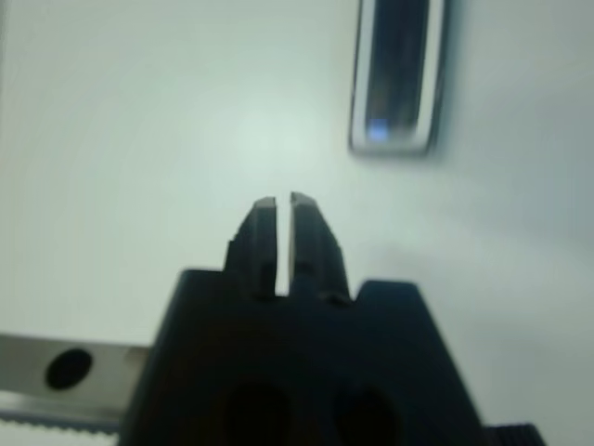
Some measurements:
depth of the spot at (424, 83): 0.139 m
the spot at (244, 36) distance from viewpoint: 0.203 m
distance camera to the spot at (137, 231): 0.274 m
